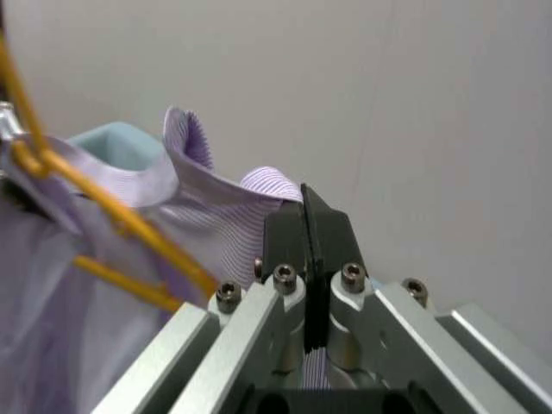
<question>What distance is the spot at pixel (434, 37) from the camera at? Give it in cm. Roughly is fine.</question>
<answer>Approximately 57 cm.</answer>
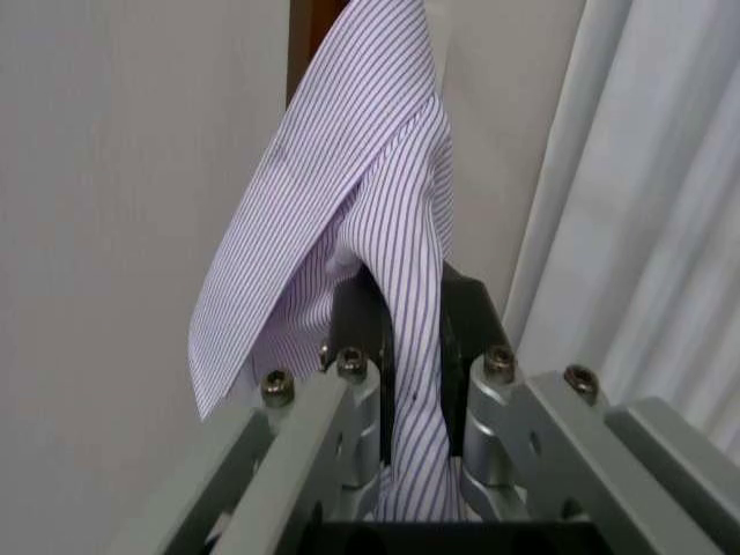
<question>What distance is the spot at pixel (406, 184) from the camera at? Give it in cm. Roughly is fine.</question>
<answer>Approximately 12 cm.</answer>
